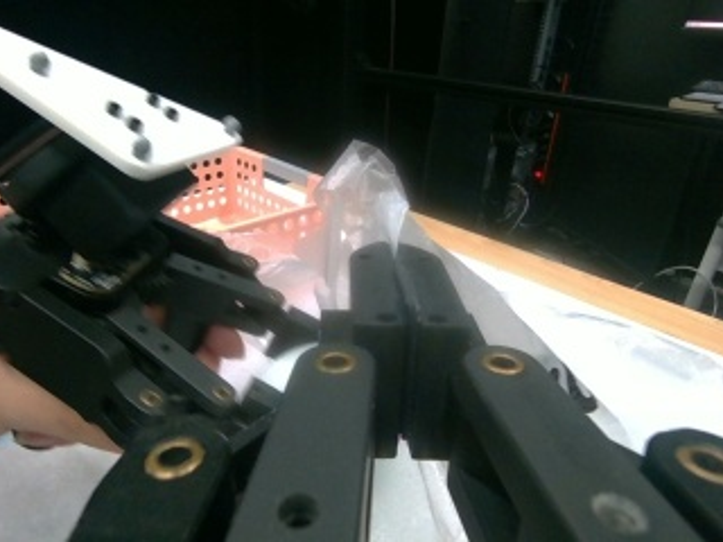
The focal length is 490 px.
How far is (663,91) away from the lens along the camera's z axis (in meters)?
1.553

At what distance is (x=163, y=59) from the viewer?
1.105 m

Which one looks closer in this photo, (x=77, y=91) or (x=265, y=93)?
(x=77, y=91)

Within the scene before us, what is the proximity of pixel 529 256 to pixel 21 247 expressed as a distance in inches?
19.41

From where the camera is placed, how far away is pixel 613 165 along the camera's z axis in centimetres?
168.7

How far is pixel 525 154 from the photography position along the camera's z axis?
1877 mm

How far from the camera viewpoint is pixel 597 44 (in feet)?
5.440

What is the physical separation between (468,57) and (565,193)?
68.2 centimetres

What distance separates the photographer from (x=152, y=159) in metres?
0.130

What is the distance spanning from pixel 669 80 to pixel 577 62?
0.306 m

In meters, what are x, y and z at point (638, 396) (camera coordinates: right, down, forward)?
(0.184, 0.083, 0.328)

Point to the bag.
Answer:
[364, 186]

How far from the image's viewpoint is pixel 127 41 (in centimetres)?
102.3

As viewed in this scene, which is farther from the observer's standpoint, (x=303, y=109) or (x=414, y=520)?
(x=303, y=109)

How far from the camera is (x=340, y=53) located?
1.343 meters

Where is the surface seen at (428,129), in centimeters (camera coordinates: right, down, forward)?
(19.6, -41.7, 145.4)

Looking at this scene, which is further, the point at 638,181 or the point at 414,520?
the point at 638,181
